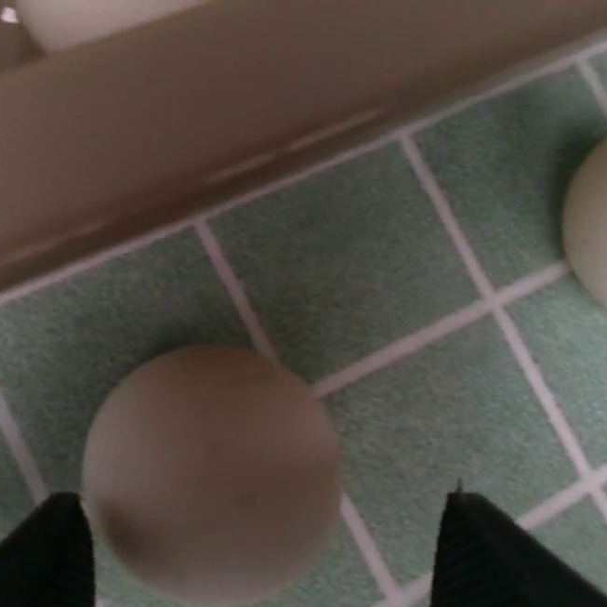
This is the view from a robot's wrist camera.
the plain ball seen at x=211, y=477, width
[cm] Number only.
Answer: 3.8
